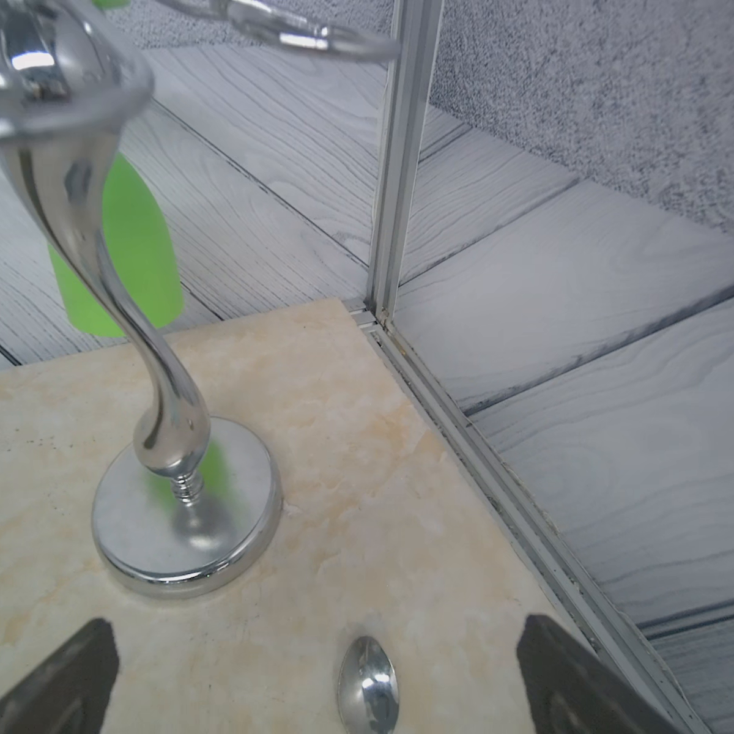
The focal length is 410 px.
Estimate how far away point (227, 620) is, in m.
0.279
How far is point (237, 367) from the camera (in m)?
0.445
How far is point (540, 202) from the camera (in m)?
0.347
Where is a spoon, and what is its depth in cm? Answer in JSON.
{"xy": [369, 682], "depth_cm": 24.7}
